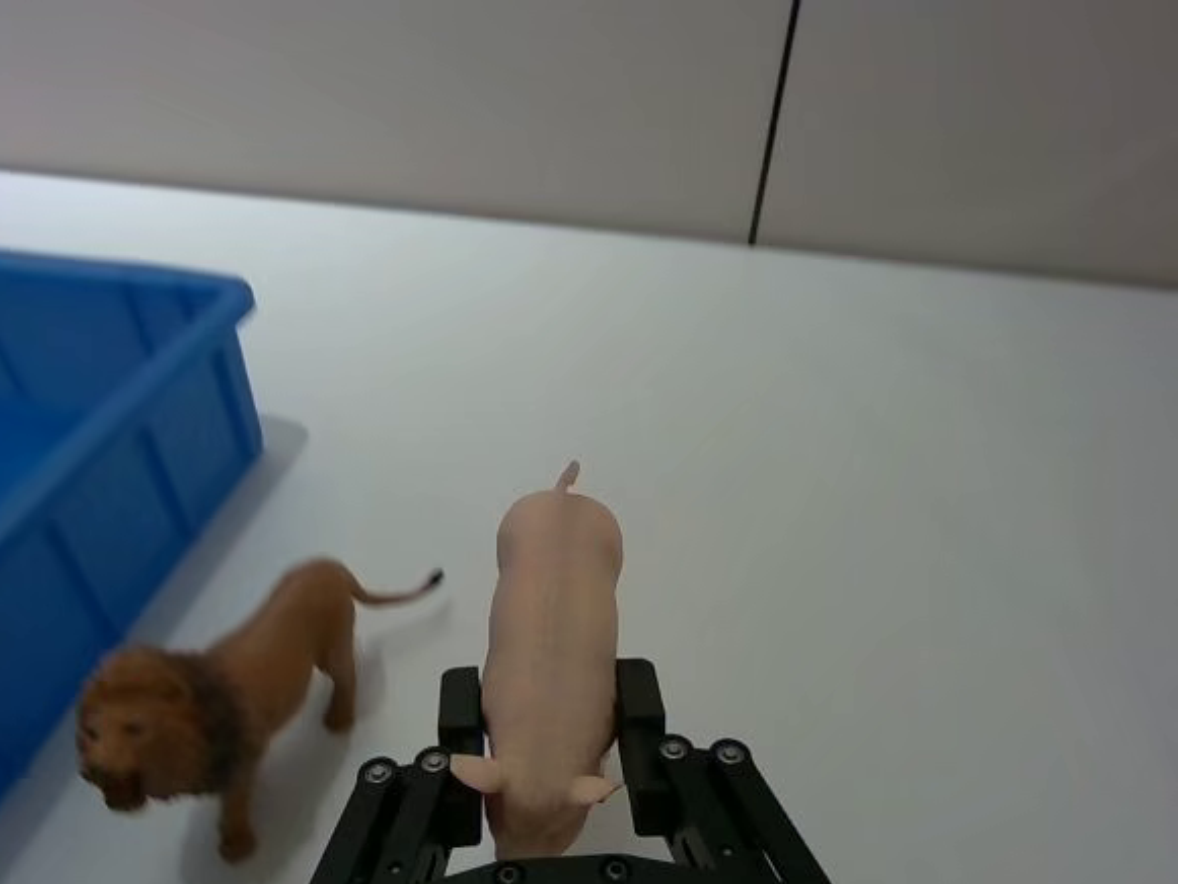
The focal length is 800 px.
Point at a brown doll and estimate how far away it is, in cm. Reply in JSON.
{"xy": [213, 712], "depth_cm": 17.1}
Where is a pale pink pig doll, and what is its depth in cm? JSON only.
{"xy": [554, 607], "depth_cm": 16.6}
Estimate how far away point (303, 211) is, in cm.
50.3
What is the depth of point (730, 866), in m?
0.12
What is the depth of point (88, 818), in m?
0.21
